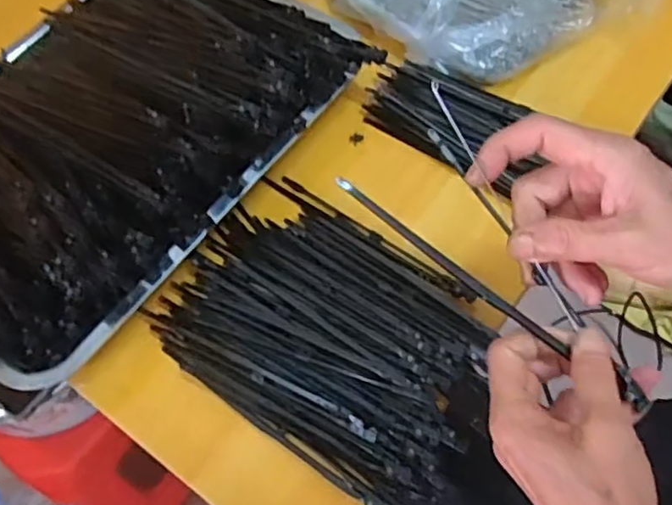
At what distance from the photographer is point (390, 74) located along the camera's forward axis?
51.9 centimetres

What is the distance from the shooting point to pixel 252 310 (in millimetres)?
434

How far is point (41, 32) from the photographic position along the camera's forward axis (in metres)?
0.56

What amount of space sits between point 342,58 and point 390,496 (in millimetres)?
307

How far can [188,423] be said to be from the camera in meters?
0.43

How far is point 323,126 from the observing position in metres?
0.52

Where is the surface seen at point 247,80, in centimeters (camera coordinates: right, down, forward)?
(-5.5, -11.2, 44.5)

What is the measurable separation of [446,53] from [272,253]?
0.21m

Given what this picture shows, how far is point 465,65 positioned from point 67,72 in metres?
0.29

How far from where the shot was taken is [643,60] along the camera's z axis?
0.52 metres

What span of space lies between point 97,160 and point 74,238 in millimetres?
64

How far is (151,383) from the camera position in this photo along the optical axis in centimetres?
45.1

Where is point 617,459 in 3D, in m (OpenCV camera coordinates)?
(0.120, 0.088, 0.259)

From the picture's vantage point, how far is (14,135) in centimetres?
47.8

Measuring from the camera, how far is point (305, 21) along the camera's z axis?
0.51m

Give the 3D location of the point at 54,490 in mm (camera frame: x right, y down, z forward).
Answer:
(-283, 247, 695)
